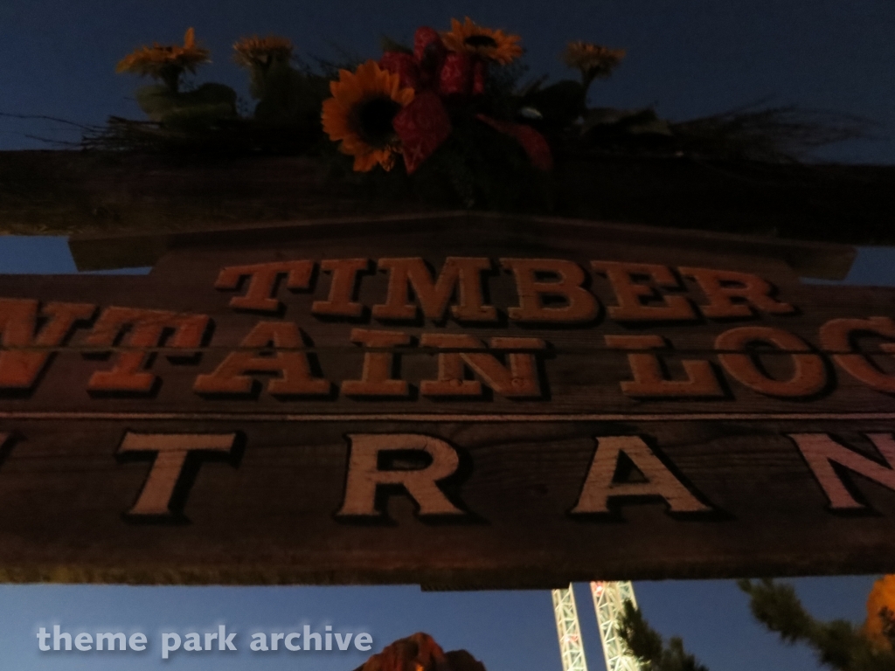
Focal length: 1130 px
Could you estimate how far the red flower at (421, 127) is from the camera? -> 158.5 centimetres
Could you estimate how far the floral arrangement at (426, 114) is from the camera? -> 159.5 centimetres
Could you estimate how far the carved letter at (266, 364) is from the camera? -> 135.4 centimetres
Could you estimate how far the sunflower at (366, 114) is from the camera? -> 160.9 centimetres
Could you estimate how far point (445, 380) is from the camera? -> 134.5 centimetres
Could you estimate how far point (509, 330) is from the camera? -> 145.2 centimetres
